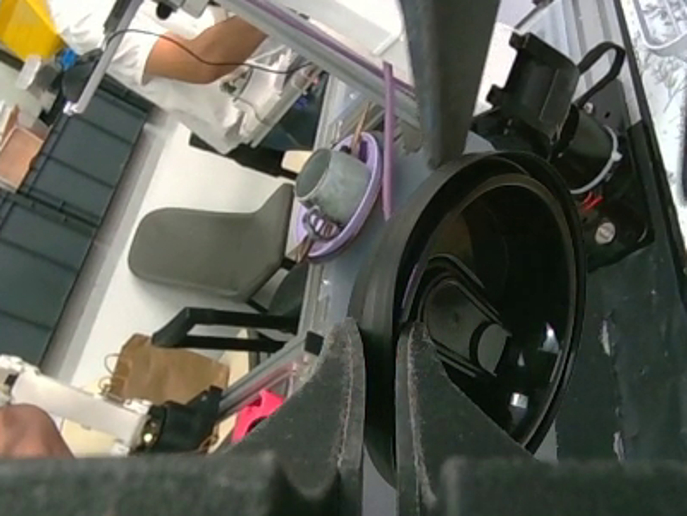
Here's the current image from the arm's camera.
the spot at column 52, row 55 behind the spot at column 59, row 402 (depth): 1.85m
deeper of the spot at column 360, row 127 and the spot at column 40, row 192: The spot at column 40, row 192
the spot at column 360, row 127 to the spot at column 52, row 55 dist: 2.29m
